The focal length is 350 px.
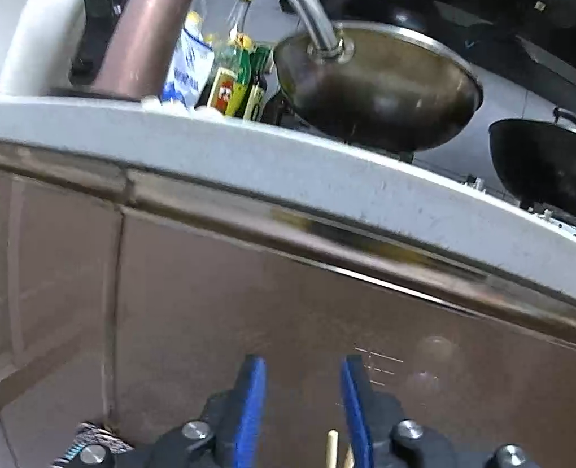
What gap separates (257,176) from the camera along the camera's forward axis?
0.752 feet

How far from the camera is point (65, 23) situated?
323 millimetres

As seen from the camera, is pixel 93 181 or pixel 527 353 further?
pixel 93 181

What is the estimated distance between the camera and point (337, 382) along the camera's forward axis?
24.8cm

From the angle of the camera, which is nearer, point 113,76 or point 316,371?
point 316,371

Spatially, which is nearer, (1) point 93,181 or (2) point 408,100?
(1) point 93,181

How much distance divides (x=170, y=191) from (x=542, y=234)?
0.273 meters

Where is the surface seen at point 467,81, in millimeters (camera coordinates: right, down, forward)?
(227, -205, 376)

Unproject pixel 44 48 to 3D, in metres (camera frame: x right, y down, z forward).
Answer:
(-0.306, -0.244, 0.312)

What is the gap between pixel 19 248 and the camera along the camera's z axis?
0.288 metres

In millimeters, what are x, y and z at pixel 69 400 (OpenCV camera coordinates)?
(-256, 183, 308)

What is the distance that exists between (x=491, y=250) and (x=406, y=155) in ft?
1.121

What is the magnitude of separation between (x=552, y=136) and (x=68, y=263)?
2.005 ft

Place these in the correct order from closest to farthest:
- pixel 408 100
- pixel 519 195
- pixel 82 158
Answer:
pixel 82 158 → pixel 408 100 → pixel 519 195

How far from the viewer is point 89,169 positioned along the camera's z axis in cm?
25.8

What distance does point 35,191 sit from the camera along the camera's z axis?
0.273 m

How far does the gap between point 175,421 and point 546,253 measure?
1.146 feet

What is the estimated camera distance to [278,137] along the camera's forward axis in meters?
0.222

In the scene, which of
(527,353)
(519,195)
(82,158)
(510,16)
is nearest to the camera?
(527,353)

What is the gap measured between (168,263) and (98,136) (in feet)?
0.399

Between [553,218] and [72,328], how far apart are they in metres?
0.716

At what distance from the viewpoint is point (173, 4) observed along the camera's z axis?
0.334 metres

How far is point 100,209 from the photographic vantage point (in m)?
0.262
